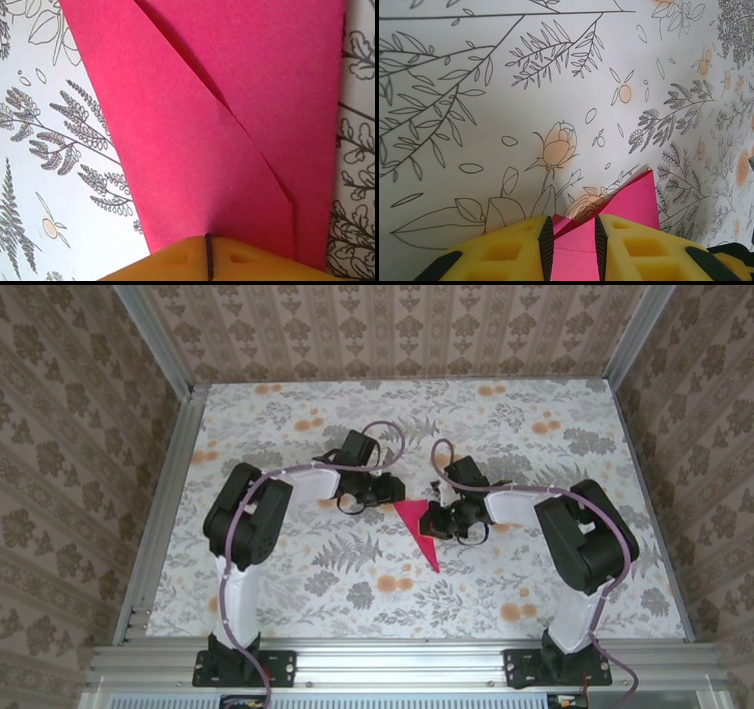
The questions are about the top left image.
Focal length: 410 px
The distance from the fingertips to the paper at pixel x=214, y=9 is 5.6 centimeters.
